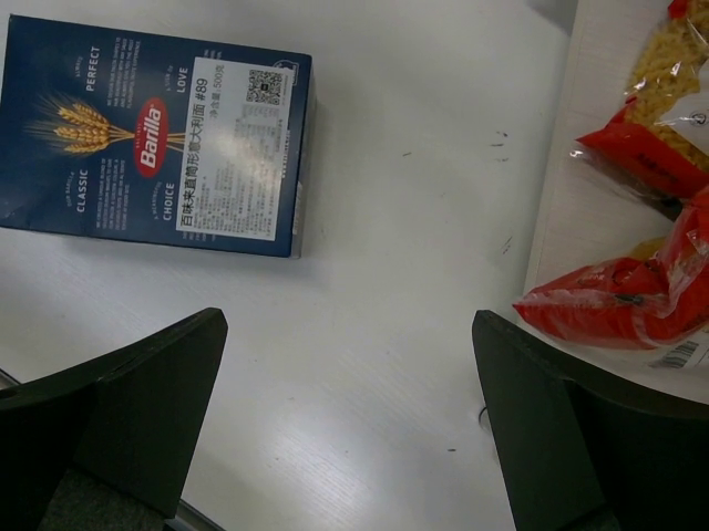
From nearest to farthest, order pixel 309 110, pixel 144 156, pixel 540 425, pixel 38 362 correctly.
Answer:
1. pixel 540 425
2. pixel 144 156
3. pixel 309 110
4. pixel 38 362

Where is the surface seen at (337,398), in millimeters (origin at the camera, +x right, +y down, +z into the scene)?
(-23, 116, 369)

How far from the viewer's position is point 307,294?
0.367m

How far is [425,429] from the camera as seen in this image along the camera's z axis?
375 mm

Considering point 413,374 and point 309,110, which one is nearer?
point 309,110

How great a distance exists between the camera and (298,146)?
0.290 m

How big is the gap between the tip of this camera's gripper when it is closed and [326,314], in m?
0.222

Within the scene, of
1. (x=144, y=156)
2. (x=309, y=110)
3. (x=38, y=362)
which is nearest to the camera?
(x=144, y=156)

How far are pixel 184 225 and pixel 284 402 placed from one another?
170mm

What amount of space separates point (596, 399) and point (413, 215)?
0.311 m

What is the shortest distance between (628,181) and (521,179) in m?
0.092

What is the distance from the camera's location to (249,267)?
36.3 centimetres

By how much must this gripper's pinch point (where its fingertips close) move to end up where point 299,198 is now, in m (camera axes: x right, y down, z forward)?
(-0.038, -0.063, 0.149)

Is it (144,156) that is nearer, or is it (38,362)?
(144,156)

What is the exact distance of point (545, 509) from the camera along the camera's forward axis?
0.089m

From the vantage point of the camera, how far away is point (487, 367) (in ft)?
0.428

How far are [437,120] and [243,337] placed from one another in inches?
9.83

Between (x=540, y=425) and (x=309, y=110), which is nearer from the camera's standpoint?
(x=540, y=425)

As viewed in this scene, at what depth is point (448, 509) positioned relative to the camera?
0.376 meters

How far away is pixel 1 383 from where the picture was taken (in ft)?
1.116

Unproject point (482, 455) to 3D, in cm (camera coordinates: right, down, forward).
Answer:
(10.4, 16.9, 37.9)

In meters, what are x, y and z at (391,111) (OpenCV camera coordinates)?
(0.024, -0.131, 0.375)

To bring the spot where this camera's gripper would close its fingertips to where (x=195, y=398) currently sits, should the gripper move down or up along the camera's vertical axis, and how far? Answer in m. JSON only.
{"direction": "down", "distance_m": 0.020}

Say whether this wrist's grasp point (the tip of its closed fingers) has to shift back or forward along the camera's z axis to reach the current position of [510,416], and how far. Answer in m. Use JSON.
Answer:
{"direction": "back", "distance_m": 0.039}

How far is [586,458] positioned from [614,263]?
0.227 metres

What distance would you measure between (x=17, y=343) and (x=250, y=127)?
0.861 ft

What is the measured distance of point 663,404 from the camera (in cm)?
6.8
